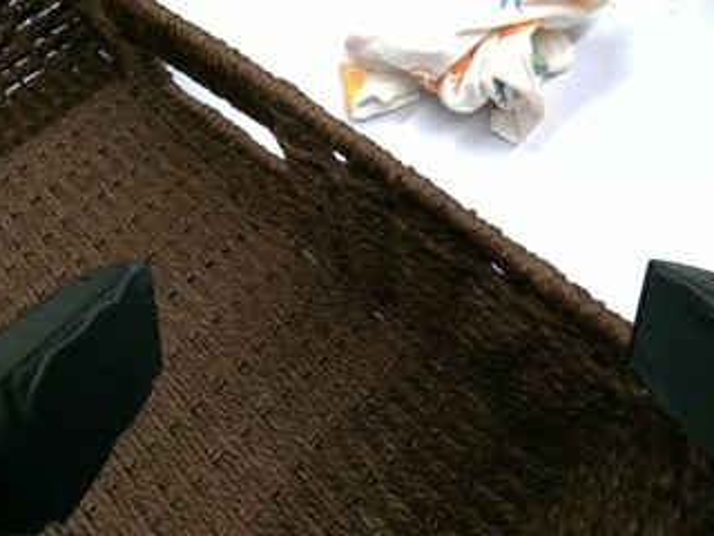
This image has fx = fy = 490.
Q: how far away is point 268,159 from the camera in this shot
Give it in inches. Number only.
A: 7.5
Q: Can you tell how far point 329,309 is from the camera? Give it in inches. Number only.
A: 9.2
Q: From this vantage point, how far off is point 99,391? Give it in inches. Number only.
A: 2.9
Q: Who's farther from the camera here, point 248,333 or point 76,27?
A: point 76,27
